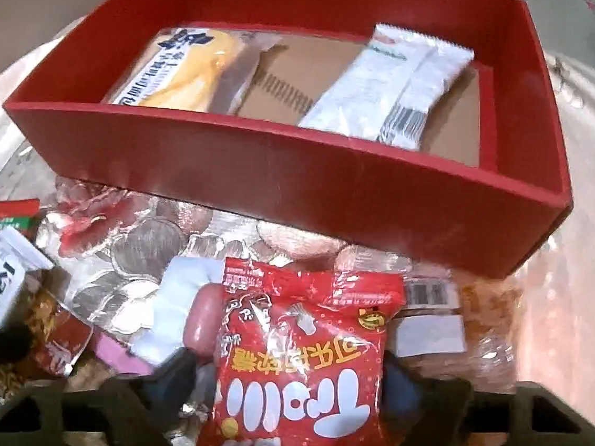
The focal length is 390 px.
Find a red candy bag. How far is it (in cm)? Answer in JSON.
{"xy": [301, 340], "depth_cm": 13.0}
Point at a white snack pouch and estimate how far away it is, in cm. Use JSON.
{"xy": [360, 101], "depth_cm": 19.8}
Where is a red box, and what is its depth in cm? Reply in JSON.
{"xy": [479, 219], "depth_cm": 13.8}
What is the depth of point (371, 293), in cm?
13.5
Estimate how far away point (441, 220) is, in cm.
14.8
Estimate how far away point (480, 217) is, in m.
0.137
